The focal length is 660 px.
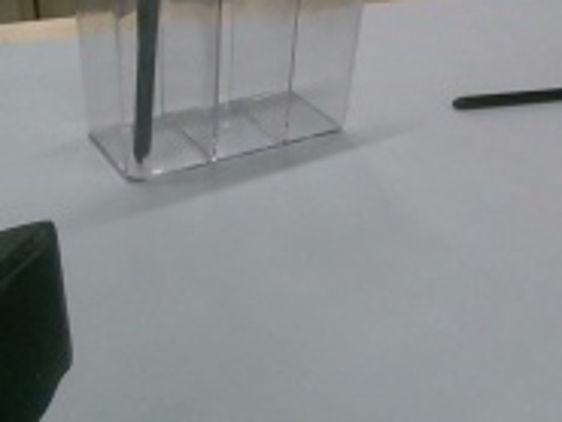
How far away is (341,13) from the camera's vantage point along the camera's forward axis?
31.6cm

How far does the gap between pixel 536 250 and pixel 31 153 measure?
0.237m

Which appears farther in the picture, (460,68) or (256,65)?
(460,68)

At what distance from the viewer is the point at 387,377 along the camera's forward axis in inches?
8.66

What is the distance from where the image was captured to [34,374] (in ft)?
0.268

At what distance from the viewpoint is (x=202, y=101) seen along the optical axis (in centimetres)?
29.7

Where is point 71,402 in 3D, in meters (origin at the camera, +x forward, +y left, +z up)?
(0.203, 0.064, -0.058)

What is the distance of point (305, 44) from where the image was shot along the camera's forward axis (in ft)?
1.027

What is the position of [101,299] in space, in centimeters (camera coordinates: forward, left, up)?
(24.1, 6.5, -3.2)

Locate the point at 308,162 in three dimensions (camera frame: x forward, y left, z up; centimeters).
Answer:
(33.2, -1.4, 2.5)

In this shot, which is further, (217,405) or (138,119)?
(138,119)

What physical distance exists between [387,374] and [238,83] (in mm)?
151

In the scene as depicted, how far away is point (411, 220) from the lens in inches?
11.69

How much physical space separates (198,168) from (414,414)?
16.2cm

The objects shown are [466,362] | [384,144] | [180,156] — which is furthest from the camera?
[384,144]

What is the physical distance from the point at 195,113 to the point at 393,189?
0.328 ft

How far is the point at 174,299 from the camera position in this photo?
0.244 metres

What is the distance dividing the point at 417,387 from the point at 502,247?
0.095 metres

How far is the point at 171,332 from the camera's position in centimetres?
23.1

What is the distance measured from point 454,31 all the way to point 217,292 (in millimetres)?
358

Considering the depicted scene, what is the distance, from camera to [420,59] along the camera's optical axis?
46.2 centimetres

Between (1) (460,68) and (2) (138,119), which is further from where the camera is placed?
(1) (460,68)

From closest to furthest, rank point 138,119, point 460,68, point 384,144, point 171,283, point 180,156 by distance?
point 171,283 < point 138,119 < point 180,156 < point 384,144 < point 460,68
